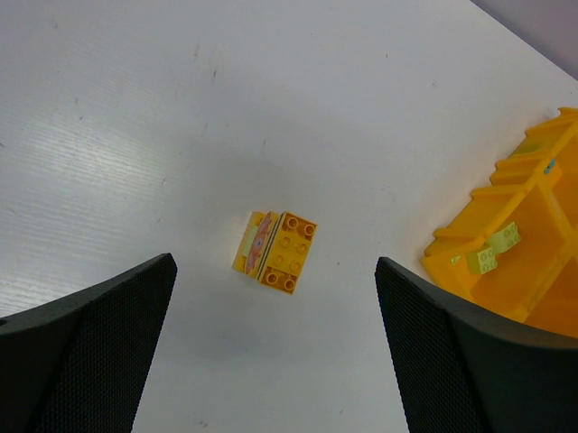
Prompt: depth of the surface at column 465, row 93
Roughly is fine.
Response: 50 centimeters.

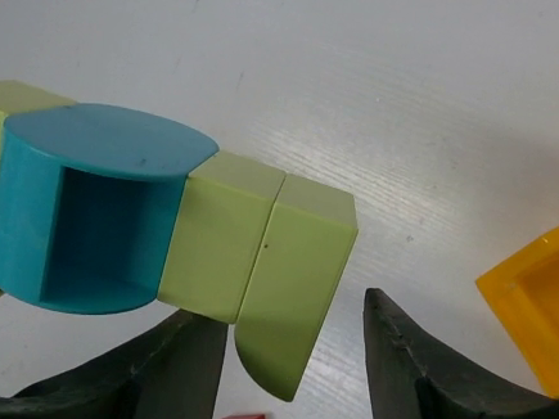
Prompt: depth of the surface at column 201, row 282
Roughly is fine.
Response: 12 centimeters.

